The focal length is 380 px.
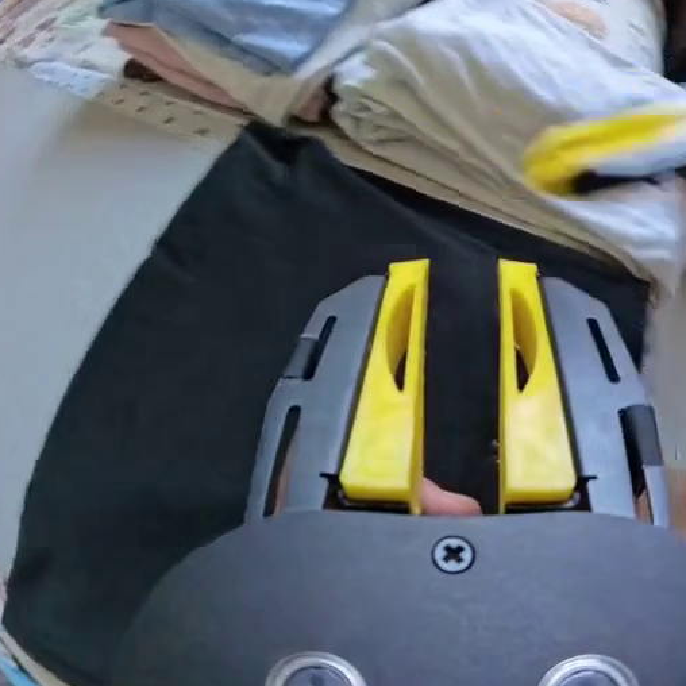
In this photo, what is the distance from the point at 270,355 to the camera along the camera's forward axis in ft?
0.95

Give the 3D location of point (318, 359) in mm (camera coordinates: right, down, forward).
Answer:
(-6, 4, 96)

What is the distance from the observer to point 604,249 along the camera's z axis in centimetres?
28.7

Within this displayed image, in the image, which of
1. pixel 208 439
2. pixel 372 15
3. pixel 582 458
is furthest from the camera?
pixel 372 15

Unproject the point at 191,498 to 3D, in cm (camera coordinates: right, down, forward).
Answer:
(-11.0, 11.0, 25.7)

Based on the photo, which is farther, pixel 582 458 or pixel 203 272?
pixel 203 272

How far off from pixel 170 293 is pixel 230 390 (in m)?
0.10

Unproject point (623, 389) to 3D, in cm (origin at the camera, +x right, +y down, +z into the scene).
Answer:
(5.8, 1.3, 6.6)

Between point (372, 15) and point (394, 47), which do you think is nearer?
point (394, 47)

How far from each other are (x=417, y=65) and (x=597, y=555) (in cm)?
38.7

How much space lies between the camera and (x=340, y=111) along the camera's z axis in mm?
365

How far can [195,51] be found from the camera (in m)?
0.40

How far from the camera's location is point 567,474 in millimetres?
60

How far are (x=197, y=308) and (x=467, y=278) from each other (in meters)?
0.22

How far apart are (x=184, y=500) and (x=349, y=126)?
1.246 feet

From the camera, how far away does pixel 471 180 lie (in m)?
0.34

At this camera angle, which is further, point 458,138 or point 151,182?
point 151,182

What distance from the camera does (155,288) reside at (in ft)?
1.05

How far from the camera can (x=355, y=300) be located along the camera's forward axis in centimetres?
10.4

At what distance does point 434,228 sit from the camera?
0.31m

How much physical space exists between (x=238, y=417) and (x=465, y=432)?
160 mm

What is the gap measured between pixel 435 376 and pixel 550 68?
1.118 feet

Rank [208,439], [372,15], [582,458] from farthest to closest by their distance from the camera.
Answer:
[372,15] → [208,439] → [582,458]
